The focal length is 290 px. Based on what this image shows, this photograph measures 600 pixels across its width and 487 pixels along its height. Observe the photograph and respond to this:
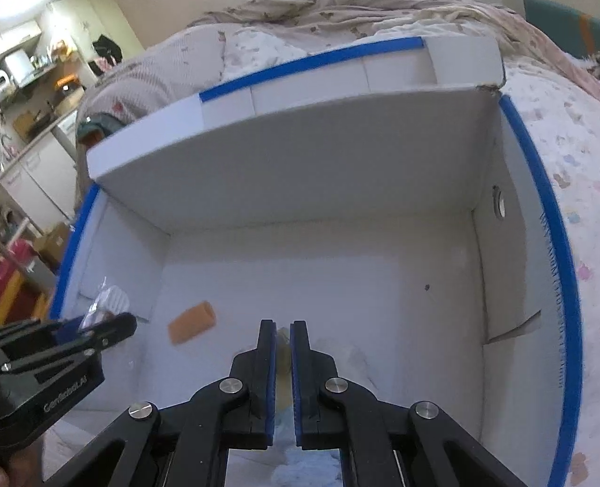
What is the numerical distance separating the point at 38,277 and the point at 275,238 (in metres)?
1.749

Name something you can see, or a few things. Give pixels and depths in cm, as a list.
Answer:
- bag (104, 306): 17.3 cm

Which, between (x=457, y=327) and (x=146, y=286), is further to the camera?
(x=146, y=286)

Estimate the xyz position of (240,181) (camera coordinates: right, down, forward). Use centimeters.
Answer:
(-4.7, -4.9, 22.2)

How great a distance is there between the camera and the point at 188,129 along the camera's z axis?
0.380 m

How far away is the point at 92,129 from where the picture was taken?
0.429m

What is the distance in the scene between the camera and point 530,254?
108 millimetres

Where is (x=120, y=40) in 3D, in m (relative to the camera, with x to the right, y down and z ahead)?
(-2.095, -2.506, 2.327)

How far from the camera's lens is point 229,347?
0.236 metres

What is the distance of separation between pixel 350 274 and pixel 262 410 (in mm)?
170

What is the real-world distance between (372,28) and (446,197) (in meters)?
1.059

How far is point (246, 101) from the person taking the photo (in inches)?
15.10

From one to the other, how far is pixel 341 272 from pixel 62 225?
232.1 centimetres

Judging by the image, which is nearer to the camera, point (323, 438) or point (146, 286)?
point (323, 438)

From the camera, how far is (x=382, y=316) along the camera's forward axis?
20.6 centimetres

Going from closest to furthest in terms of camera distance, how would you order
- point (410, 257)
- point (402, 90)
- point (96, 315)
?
point (402, 90) < point (96, 315) < point (410, 257)

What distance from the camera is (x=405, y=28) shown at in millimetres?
715

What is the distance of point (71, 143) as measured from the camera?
196.2 centimetres
